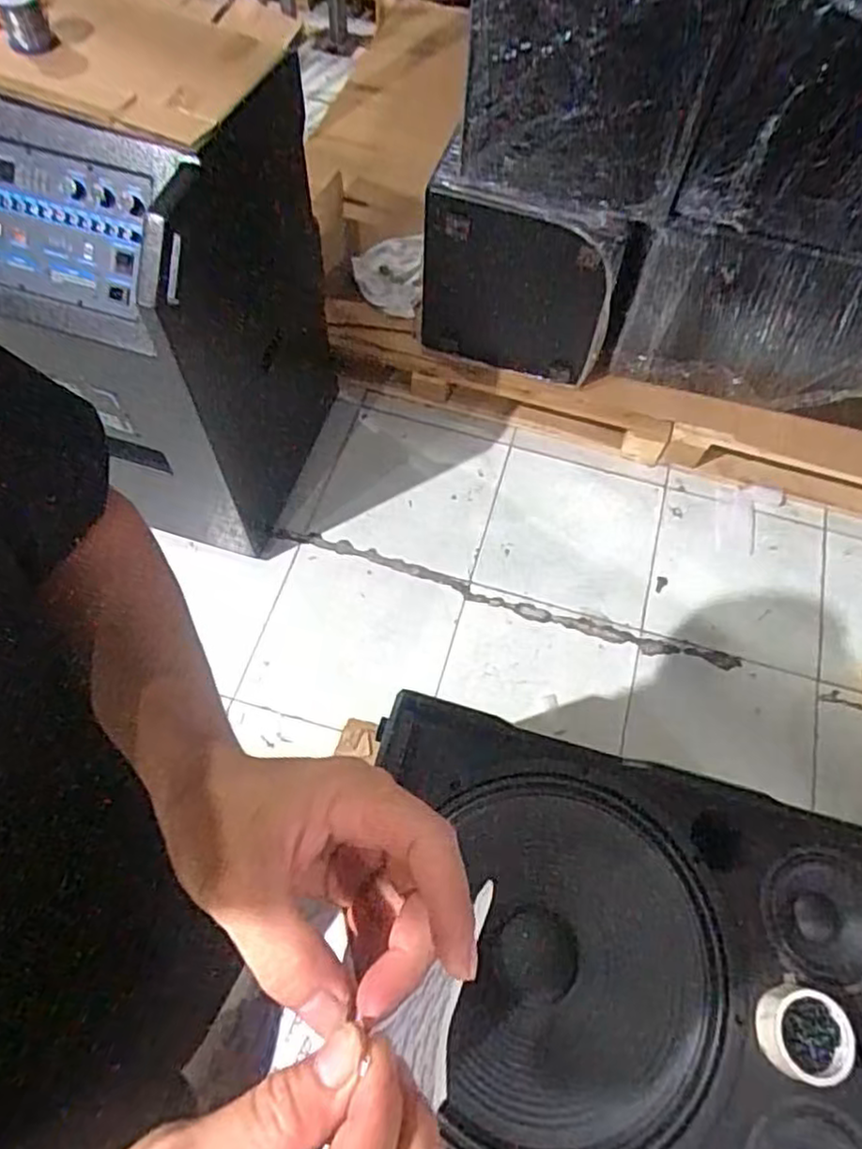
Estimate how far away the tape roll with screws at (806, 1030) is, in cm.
79.8
